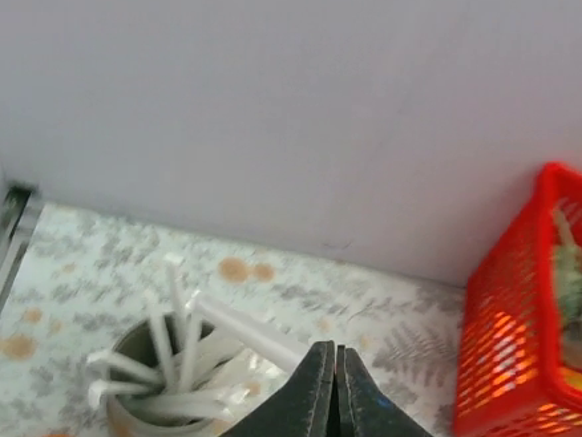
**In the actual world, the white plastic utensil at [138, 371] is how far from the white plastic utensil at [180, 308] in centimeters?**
6.6

